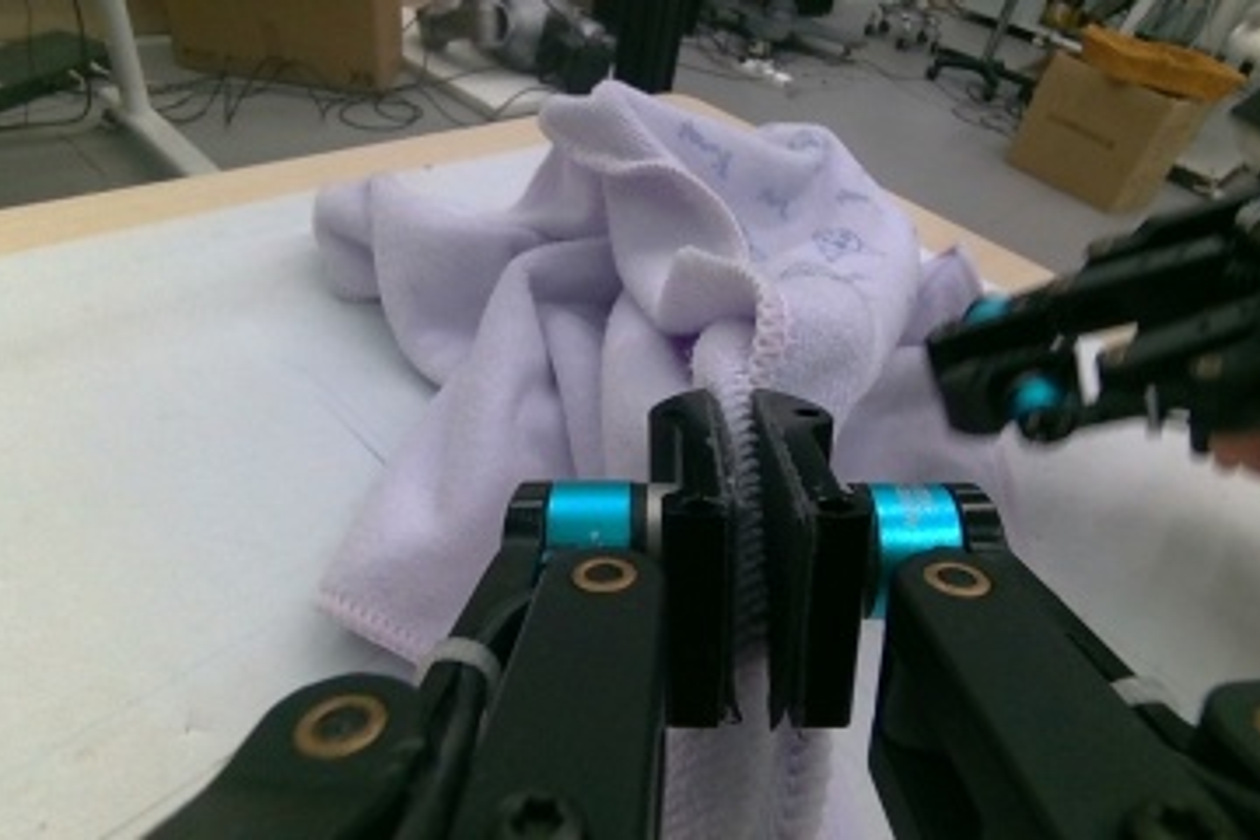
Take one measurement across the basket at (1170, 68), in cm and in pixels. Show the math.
Physical span ~ 46.8 cm
Edges: (1082, 47), (1238, 86)
Span in the image = sqrt((1238 - 1082)**2 + (86 - 47)**2) = 161 px
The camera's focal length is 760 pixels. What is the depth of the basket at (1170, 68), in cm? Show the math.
Depth = focal length * physical span / span in the image = 760 * 46.8 / 161 = 220.9 cm
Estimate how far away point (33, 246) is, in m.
0.286
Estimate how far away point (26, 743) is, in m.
0.158
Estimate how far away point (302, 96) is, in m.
1.918
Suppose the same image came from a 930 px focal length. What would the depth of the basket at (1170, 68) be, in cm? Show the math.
Depth = focal length * physical span / span in the image = 930 * 46.8 / 161 = 270.3 cm
